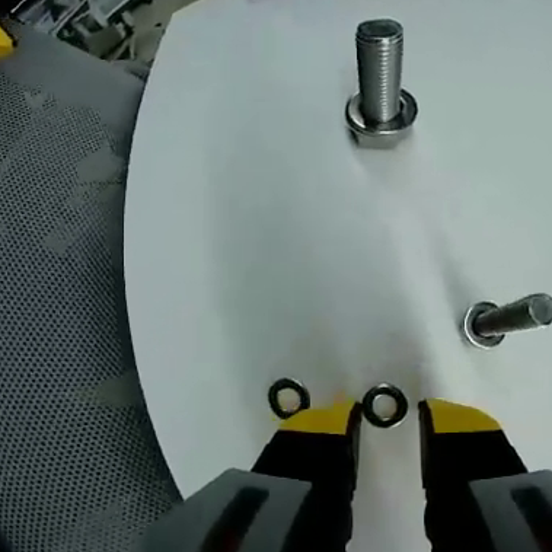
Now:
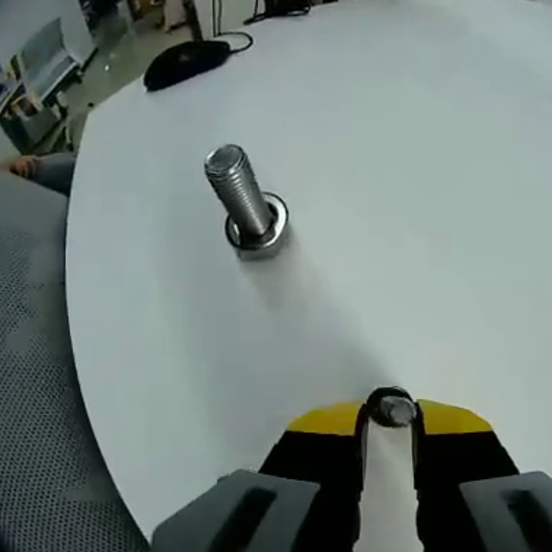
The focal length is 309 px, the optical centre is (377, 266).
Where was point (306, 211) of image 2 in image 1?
[428, 117]
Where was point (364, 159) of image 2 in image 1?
[487, 86]
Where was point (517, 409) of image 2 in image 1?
out of view
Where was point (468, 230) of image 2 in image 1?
out of view
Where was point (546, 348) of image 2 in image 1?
out of view
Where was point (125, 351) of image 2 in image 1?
[191, 229]
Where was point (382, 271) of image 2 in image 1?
[501, 190]
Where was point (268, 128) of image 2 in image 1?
hidden
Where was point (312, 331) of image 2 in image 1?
[423, 232]
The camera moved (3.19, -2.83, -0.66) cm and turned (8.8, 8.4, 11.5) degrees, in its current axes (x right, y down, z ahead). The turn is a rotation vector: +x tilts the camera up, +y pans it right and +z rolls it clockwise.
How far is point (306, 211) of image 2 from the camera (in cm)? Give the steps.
Same point in image 1: (428, 117)
Lens distortion: too large to triangulate
Depth ≈ 17.8 cm
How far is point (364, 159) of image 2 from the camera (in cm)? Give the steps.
Same point in image 1: (487, 86)
Lens distortion: too large to triangulate
Depth ≈ 19.7 cm
